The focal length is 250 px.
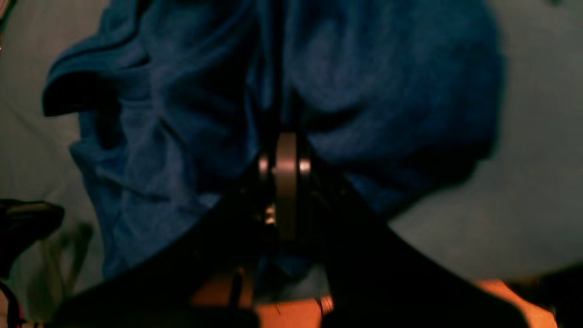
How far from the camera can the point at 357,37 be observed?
0.106 meters

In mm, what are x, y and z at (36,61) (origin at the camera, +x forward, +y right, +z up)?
(307, -321, 129)

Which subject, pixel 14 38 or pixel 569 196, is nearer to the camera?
pixel 569 196

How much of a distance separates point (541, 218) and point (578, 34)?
67mm

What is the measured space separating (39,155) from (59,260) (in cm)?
14.2

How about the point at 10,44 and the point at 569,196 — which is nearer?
the point at 569,196

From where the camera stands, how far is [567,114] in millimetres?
88

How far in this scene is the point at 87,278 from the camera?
298 millimetres

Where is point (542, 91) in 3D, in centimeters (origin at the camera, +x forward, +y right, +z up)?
(9.1, 9.2, 2.7)

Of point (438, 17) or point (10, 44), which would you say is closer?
point (438, 17)

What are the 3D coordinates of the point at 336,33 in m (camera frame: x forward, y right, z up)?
(0.109, 0.019, 0.057)

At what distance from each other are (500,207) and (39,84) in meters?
0.464

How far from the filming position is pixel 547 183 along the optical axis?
9.3cm

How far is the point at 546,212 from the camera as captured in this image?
9.4 centimetres

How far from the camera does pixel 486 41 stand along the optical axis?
3.69 inches

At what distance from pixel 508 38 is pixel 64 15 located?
0.383m

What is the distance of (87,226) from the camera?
0.930 feet

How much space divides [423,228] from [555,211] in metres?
0.046

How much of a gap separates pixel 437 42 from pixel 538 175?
0.064 meters

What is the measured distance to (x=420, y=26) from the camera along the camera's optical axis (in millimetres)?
98

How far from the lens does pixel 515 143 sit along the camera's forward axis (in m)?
0.096
